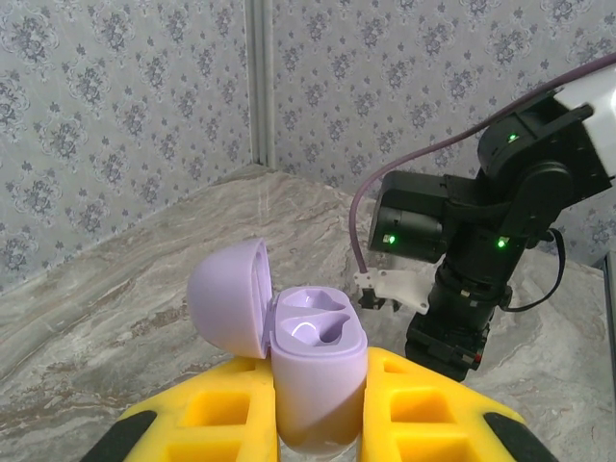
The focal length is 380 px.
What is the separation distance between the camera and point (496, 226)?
25.7cm

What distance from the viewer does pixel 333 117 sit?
82.3 cm

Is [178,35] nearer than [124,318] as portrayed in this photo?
No

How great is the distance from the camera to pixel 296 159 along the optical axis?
923 mm

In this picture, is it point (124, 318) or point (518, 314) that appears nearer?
point (124, 318)

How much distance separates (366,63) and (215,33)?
0.29 meters

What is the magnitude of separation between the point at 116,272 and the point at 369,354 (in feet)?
1.81

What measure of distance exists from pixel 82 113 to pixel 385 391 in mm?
616

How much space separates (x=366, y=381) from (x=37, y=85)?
586mm

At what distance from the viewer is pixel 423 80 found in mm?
694

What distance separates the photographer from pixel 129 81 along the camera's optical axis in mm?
593

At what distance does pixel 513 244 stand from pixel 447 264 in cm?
5.4

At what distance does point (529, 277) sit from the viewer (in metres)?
0.58

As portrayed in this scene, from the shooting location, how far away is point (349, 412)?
0.247 ft

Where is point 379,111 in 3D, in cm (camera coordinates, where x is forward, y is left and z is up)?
(76.4, -14.9, 24.3)

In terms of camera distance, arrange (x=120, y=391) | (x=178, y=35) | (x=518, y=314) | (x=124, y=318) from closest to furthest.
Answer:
(x=120, y=391)
(x=124, y=318)
(x=518, y=314)
(x=178, y=35)

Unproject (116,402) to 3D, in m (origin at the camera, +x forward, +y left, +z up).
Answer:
(0.383, 0.194, -0.176)

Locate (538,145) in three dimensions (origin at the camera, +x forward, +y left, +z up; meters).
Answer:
(0.228, -0.142, 0.052)

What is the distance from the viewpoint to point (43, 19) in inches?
18.46

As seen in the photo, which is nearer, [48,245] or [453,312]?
[453,312]

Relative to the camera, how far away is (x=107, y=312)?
19.13 inches

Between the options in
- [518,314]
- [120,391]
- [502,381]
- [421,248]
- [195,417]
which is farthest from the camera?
[518,314]

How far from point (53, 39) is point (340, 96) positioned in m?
0.51
